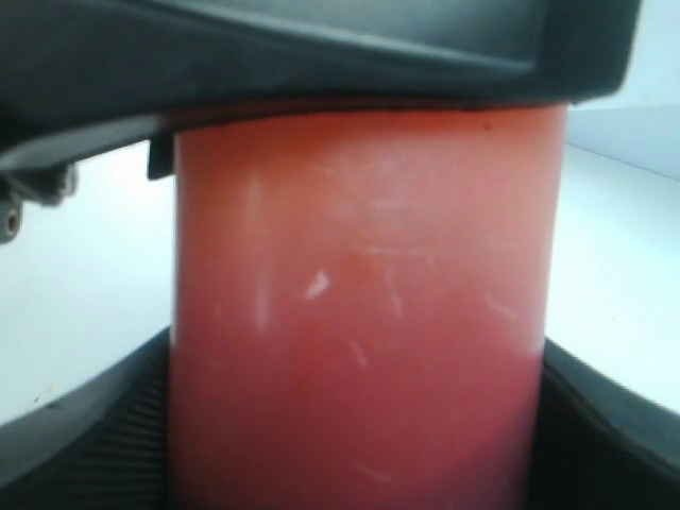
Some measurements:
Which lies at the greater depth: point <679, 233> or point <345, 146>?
Looks like point <679, 233>.

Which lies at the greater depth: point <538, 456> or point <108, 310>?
Looks like point <108, 310>.

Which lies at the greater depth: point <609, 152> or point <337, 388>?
Looks like point <609, 152>.

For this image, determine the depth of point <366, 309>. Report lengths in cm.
That's 7.7 cm.

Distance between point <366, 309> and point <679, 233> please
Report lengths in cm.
Approximately 45.3 cm.

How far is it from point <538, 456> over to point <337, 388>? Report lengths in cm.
Best guess: 4.3 cm.

